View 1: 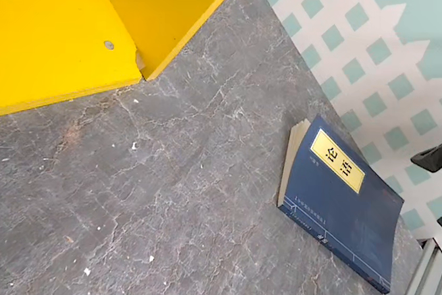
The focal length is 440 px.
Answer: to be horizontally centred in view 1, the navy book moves left.
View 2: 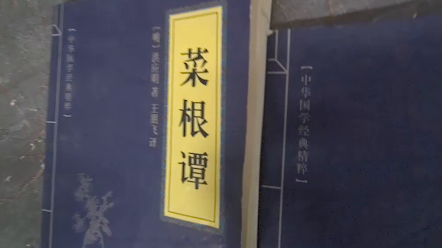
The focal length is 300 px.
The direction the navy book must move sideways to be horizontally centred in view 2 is right.
